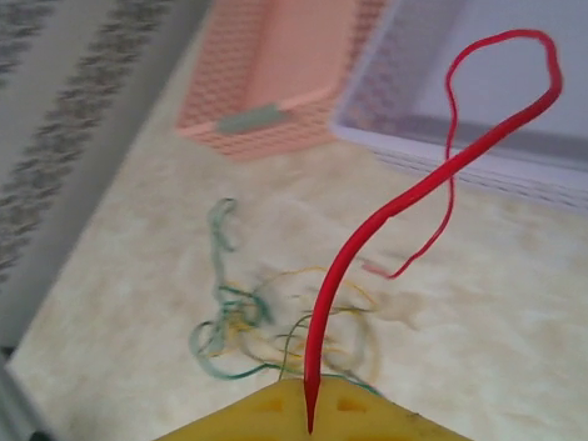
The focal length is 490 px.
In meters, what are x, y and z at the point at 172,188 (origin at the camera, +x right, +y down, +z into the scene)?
(-0.155, -0.041, 0.630)

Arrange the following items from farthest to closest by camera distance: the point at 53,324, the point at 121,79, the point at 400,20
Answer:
the point at 121,79 > the point at 53,324 > the point at 400,20

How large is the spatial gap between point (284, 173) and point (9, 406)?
1.564ft

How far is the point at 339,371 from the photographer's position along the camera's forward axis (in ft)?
1.246

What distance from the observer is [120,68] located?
2.516 ft

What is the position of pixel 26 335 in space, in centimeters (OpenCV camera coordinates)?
(-37.2, 16.0, 69.3)

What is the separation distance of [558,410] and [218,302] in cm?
31.2

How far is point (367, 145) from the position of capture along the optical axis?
35.7 centimetres

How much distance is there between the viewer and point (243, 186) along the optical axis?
54.6 cm

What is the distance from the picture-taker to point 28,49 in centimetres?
67.6

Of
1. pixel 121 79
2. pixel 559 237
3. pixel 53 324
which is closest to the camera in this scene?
pixel 559 237

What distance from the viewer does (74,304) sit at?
0.651 meters

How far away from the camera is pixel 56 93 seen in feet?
2.339

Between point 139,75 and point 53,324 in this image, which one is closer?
point 53,324

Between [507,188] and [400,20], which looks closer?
[507,188]

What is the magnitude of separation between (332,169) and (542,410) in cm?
27.3

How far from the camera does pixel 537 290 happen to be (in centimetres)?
31.9

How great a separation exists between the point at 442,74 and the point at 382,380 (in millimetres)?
271

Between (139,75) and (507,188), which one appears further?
(139,75)

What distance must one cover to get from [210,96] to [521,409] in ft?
1.429

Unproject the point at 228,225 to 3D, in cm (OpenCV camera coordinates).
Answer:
(-7.0, 0.5, 53.2)

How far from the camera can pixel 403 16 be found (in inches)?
15.92

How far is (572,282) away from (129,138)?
68.6 centimetres
